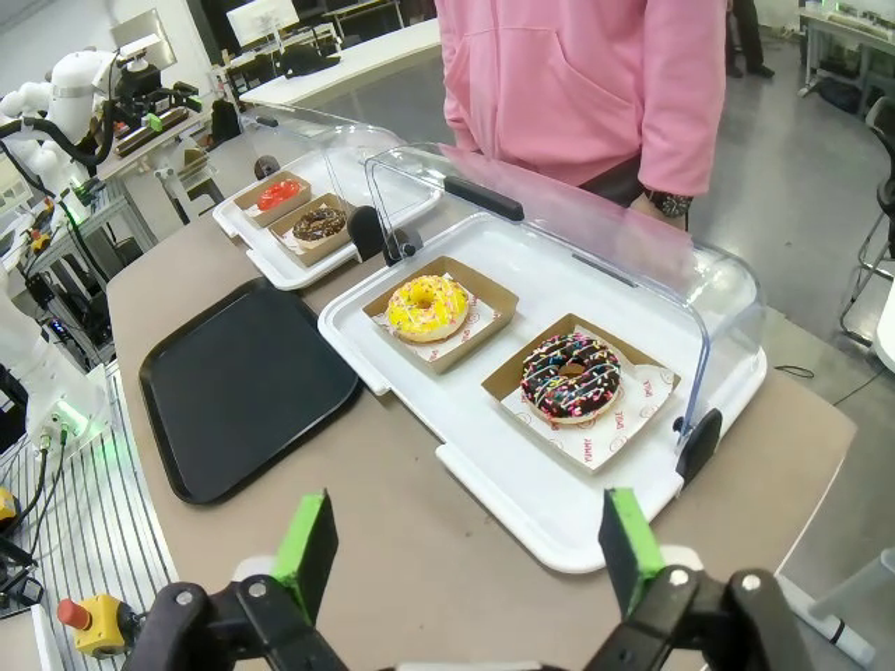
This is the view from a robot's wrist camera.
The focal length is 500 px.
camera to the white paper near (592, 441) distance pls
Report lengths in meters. 0.43 m
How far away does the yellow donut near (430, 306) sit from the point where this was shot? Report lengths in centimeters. 57 cm
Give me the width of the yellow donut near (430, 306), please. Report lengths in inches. 4 in
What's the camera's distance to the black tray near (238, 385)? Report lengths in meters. 0.60 m
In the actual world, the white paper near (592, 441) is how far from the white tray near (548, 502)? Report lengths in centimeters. 7 cm
